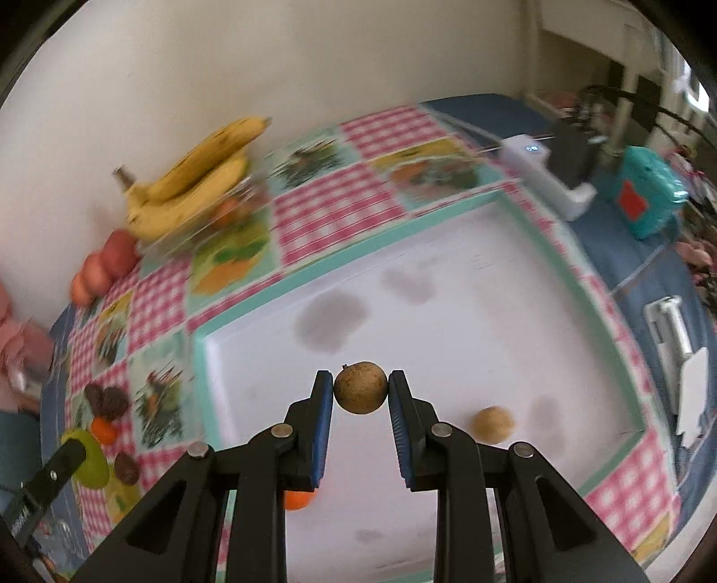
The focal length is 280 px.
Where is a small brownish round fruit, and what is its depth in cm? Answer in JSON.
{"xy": [362, 383], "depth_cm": 11.4}
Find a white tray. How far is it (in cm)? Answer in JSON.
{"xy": [461, 304], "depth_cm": 19.3}
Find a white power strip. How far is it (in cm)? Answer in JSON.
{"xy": [524, 154], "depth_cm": 22.0}
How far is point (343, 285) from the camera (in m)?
0.221
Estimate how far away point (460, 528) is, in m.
0.041
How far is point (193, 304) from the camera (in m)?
0.254
